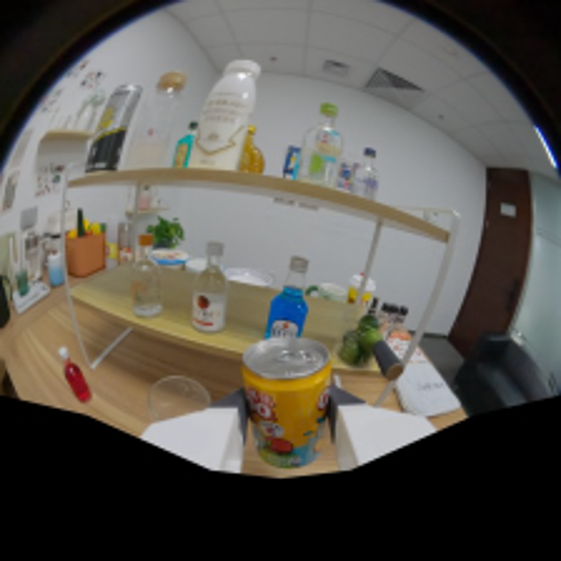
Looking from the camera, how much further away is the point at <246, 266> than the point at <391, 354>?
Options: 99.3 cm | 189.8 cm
189.8 cm
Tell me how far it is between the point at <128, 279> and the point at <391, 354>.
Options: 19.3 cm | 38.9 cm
38.9 cm
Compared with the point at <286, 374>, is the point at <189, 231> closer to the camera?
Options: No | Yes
No
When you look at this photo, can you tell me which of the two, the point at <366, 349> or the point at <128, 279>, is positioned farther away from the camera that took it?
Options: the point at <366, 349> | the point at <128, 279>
the point at <128, 279>
